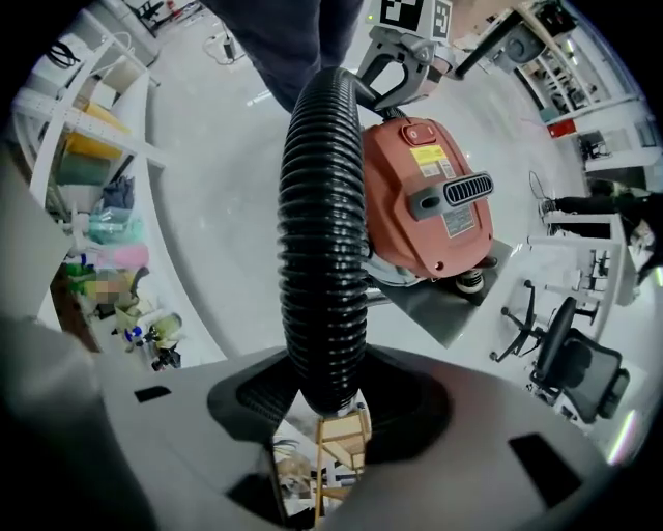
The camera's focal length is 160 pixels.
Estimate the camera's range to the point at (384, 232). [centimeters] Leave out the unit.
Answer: 20.7
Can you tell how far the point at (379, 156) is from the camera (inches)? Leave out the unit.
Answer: 7.2
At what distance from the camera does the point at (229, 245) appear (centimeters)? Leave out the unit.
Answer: 59.4
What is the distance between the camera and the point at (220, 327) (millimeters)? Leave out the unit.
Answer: 636
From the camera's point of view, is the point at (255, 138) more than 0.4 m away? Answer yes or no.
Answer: yes
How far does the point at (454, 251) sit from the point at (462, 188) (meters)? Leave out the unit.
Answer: 0.084
